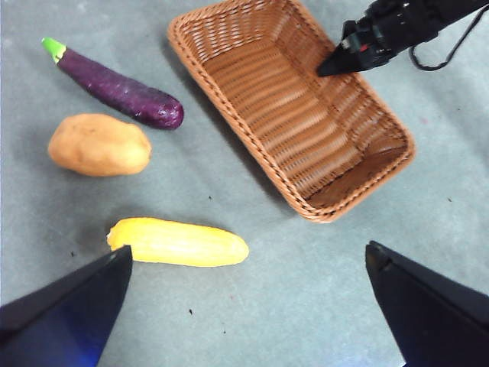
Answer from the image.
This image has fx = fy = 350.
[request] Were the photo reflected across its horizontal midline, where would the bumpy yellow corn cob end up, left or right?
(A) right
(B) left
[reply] B
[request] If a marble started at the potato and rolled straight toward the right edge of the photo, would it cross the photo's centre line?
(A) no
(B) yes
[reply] B
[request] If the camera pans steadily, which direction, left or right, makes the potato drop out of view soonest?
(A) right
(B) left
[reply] A
